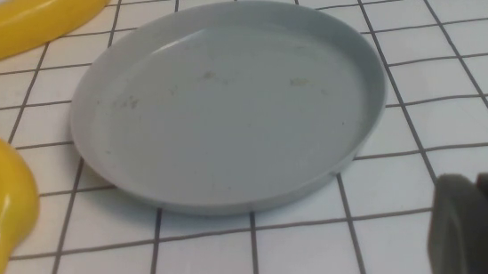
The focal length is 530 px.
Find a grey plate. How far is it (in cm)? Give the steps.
Position in the image: (228, 105)
Edges: (71, 122), (386, 94)
Size in the image = √((386 - 71)² + (122 - 94)²) = 316 px
True size ≈ 18.2 cm
Distance = focal length × true size / size in the image = 530 × 18.2 / 316 = 30.5 cm
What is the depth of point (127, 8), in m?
0.429
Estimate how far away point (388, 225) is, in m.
0.261
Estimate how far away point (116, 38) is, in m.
0.398
